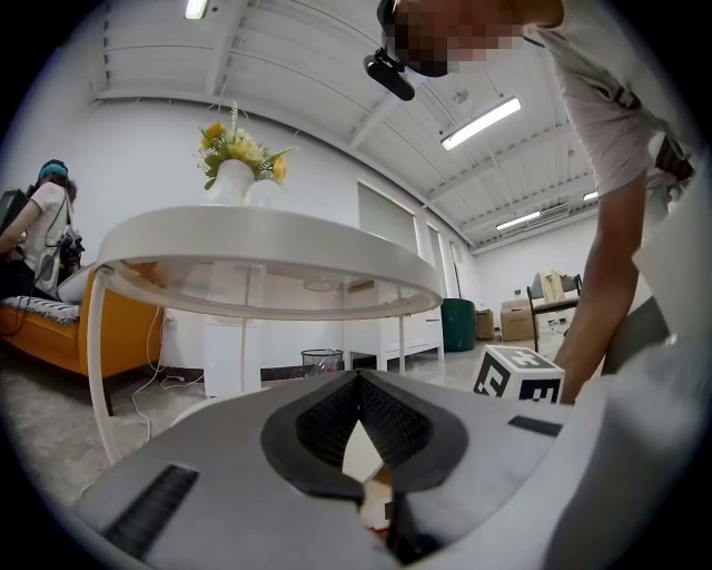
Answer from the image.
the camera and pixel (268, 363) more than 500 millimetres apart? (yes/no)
Yes
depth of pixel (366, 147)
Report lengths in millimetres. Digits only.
2166
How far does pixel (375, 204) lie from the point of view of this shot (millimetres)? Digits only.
2490
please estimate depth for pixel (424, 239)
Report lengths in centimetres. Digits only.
308.3
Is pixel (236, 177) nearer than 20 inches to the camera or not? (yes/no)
Yes
